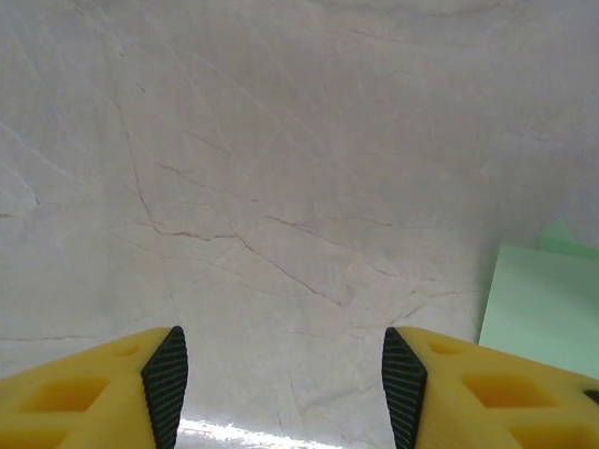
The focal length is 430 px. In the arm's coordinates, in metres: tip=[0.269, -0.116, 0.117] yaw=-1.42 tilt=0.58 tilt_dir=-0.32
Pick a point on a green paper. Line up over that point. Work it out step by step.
Green paper: at (562, 310)
Spot straight below the gripper: (217, 279)
Gap right in the image ≈ 0.173 m
Gap up in the image ≈ -0.022 m
Image right, in the arm's axes = (cos(yaw), sin(yaw)) = (cos(-1.42), sin(-1.42)) = (0.150, -0.989)
Image up, in the arm's axes = (-sin(yaw), cos(yaw)) = (0.989, 0.150)
Move = gap right × image right + gap up × image up = 0.173 × (0.150, -0.989) + (-0.022) × (0.989, 0.150) = (0.004, -0.174) m
New position = tip + move = (0.269, -0.116) + (0.004, -0.174) = (0.273, -0.290) m
Distance to move = √(0.004² + (-0.174)²) = 0.174 m
Already lined up (within 0.02 m)? 0.174 ≥ 0.02, so no
